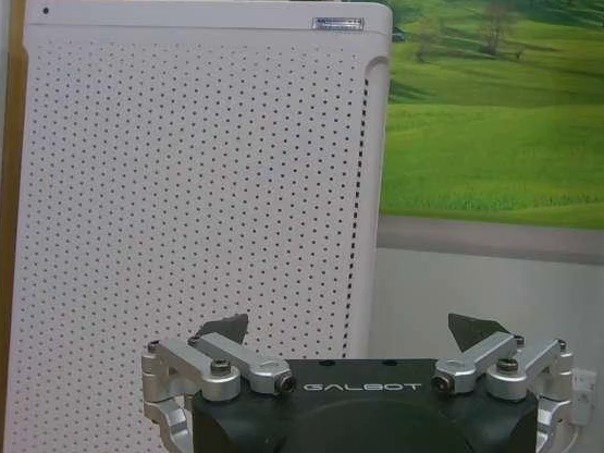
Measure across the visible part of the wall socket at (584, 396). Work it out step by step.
Real size ≈ 12.4 cm
Edge pixels: (583, 425), (585, 370)
Size in the image = √((585 − 583)² + (425 − 370)²) = 55 px
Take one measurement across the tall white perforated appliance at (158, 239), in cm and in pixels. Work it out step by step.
Real size ≈ 54.3 cm
Edge pixels: (19, 232), (373, 250)
Size in the image = √((373 − 19)² + (250 − 232)²) = 354 px
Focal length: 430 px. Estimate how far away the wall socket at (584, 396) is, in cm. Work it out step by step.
Depth = focal length × real size / size in the image = 430 × 12.4 / 55 = 96.9 cm
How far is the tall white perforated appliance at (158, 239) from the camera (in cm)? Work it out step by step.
Depth = focal length × real size / size in the image = 430 × 54.3 / 354 = 66.0 cm
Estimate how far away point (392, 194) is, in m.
1.102
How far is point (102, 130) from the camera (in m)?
0.633
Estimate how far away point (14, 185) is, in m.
0.730
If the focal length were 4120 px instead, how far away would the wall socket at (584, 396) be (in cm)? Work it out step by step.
Depth = focal length × real size / size in the image = 4120 × 12.4 / 55 = 928.9 cm
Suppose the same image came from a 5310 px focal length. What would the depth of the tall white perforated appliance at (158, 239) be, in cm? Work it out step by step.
Depth = focal length × real size / size in the image = 5310 × 54.3 / 354 = 814.5 cm
